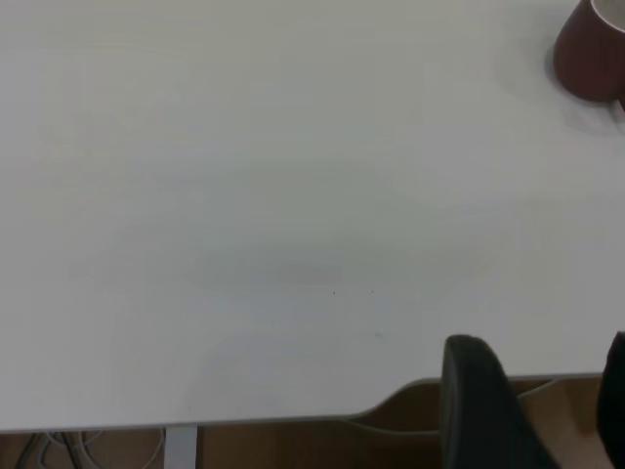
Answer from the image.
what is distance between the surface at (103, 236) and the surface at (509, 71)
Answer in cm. approx. 42 cm
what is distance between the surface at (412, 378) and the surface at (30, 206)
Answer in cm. approx. 35 cm
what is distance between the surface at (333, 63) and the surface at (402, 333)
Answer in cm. approx. 28 cm
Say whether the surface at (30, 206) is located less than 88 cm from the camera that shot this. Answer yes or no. yes
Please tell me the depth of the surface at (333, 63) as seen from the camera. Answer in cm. approx. 60 cm
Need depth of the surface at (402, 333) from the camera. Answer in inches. approx. 19 in
